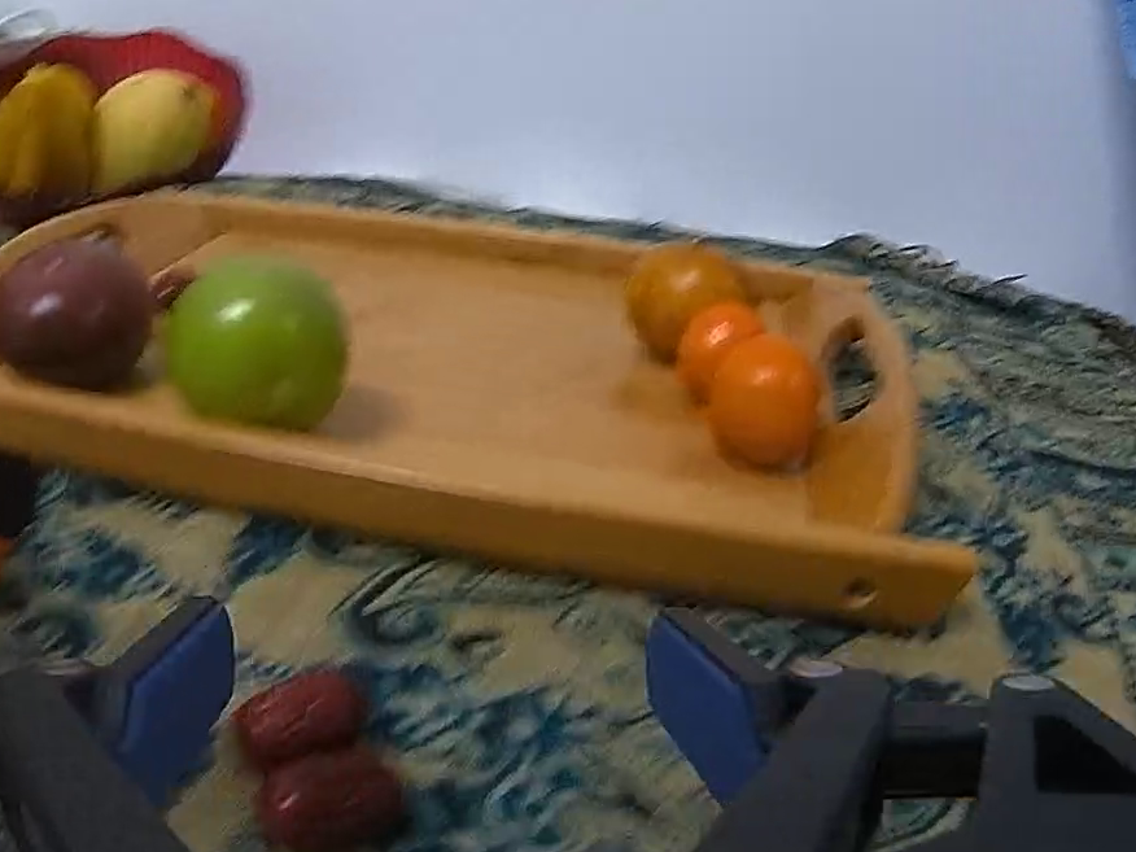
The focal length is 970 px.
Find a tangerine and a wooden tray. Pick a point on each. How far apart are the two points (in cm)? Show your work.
Tangerine: pixel (764, 392), depth ≈ 29.3 cm
Wooden tray: pixel (505, 420), depth ≈ 33.5 cm
Gap in the image plane ≈ 8.0 cm
Depth gap = 33.5 − 29.3 = 4.2 cm
Total distance = √(gap in the image plane² + depth gap²) = √(8.0² + 4.2²) = 9.0 cm
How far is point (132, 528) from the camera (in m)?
0.281
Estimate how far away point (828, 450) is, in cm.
30.6
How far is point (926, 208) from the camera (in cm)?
70.3
